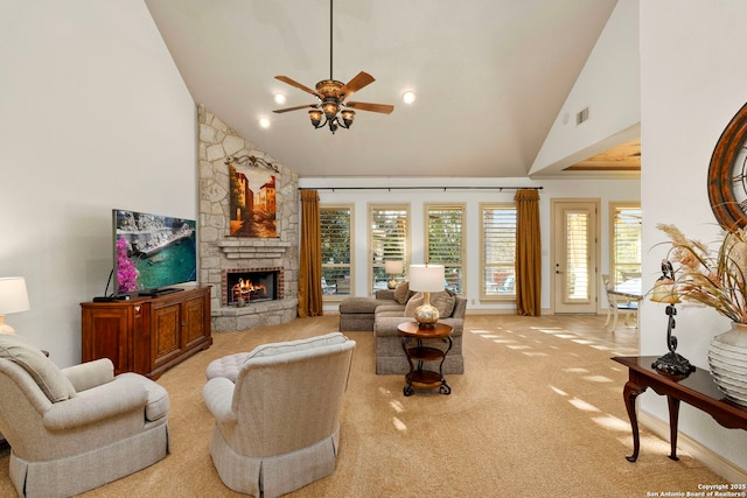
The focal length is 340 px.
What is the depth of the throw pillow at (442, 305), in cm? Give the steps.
Edge pixels: (445, 290), (445, 318)
Physical size ≈ 31.4 cm
Apparent size = 318 - 290 = 28 px
Distance = focal length · physical size / apparent size = 340 · 31.4 / 28 = 381.3 cm
